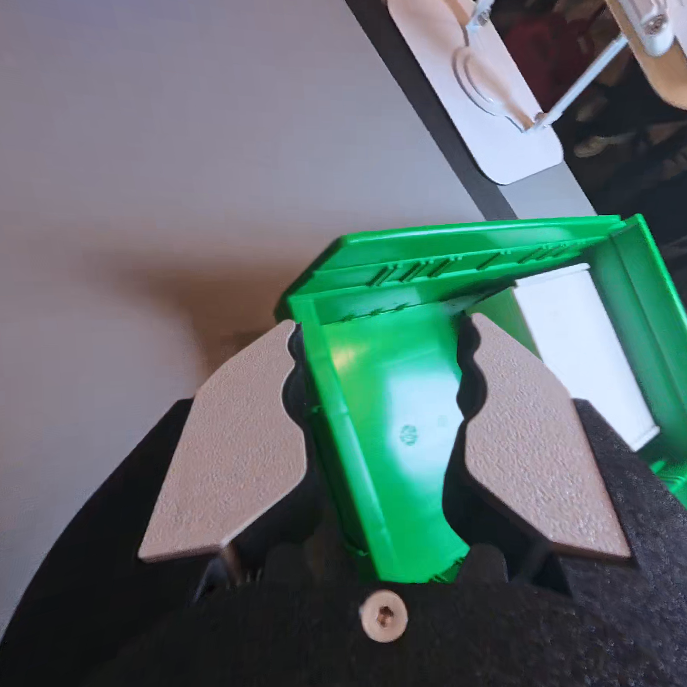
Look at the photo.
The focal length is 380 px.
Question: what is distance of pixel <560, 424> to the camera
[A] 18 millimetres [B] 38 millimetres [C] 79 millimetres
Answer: [C]

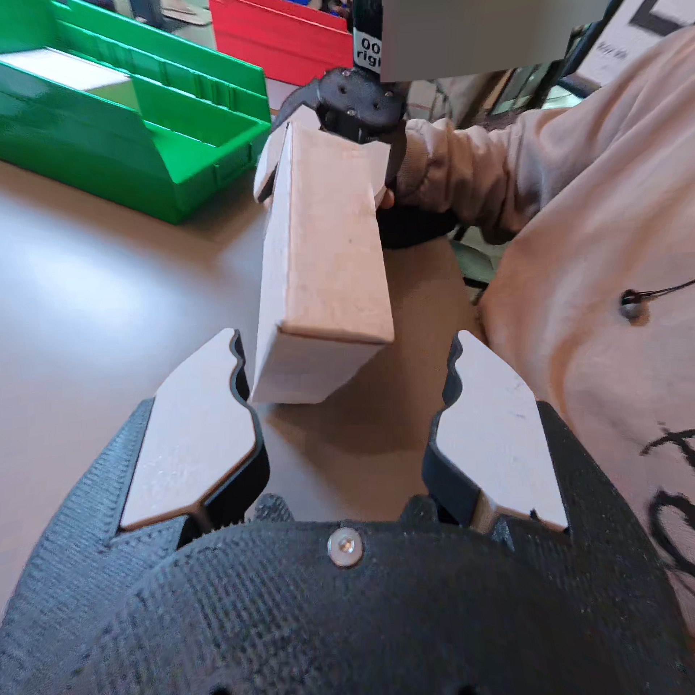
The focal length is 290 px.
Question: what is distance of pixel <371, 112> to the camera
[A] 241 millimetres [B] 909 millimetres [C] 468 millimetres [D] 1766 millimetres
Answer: [A]

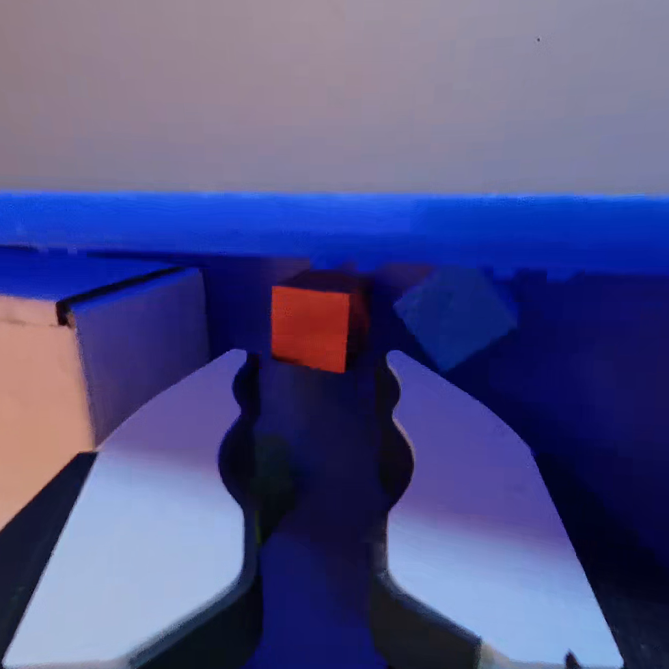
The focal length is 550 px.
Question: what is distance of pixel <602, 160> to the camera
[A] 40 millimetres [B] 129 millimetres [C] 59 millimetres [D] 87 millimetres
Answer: [B]

